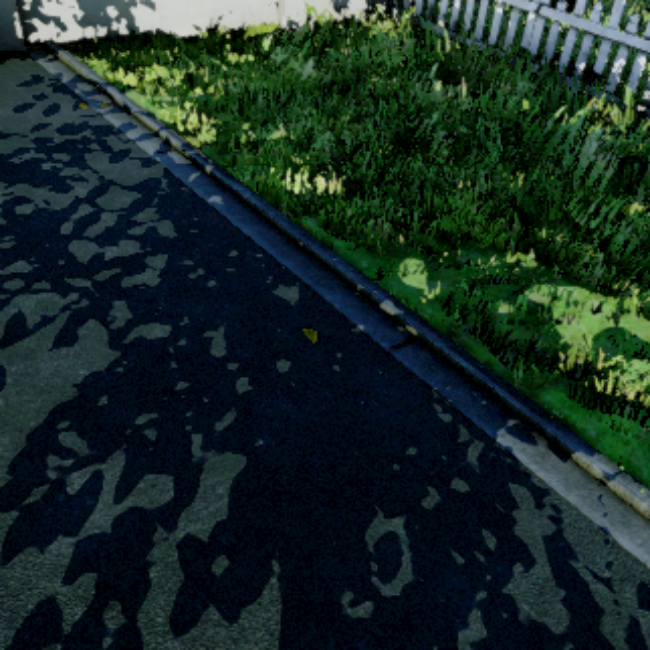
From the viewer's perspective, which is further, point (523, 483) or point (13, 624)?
point (523, 483)

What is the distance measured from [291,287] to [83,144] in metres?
2.34

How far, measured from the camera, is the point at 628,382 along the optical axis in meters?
3.10

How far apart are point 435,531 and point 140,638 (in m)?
1.10

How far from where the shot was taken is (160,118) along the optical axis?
19.0 ft

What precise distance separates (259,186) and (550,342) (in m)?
2.40

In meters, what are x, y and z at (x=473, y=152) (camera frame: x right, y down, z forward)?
(1.24, -1.40, 5.28)

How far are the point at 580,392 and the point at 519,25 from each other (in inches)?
262

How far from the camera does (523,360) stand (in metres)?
3.40

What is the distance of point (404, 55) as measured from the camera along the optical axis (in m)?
6.97

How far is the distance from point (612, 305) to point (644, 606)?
2.09m

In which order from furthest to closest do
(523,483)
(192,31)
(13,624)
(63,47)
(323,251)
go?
1. (192,31)
2. (63,47)
3. (323,251)
4. (523,483)
5. (13,624)

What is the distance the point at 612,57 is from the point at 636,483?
635cm

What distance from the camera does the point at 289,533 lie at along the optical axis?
2.41 m

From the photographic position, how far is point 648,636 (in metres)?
2.15

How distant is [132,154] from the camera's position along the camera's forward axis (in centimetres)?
509

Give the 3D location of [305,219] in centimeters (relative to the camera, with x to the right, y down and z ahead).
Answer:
(-11, -71, 451)

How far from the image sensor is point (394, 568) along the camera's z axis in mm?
2314

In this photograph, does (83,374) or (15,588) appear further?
(83,374)

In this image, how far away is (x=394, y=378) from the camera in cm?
322

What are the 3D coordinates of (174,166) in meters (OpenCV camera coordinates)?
(-1.08, -1.15, 5.00)

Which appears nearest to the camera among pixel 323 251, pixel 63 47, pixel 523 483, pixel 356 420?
pixel 523 483

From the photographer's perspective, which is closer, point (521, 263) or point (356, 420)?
point (356, 420)
